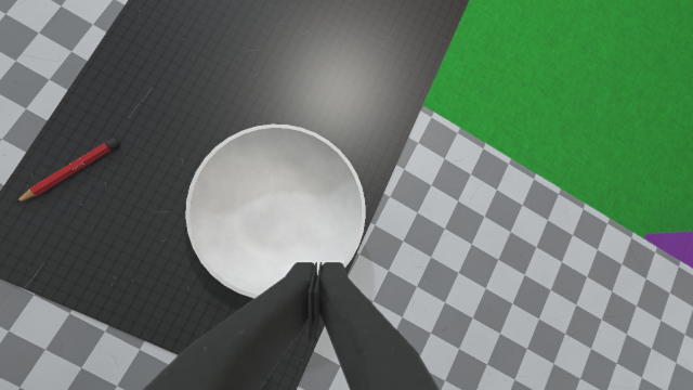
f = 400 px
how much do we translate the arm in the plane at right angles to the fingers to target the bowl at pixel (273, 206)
Left by 2 inches, up by 0 inches
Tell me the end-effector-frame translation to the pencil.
Left by 8 inches, up by 2 inches, forward by 6 inches
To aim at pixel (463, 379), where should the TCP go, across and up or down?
Right by 5 inches, down by 6 inches
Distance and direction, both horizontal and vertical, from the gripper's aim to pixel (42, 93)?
Left by 9 inches, up by 4 inches
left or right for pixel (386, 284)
Right
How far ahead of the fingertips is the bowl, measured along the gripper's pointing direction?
7 inches
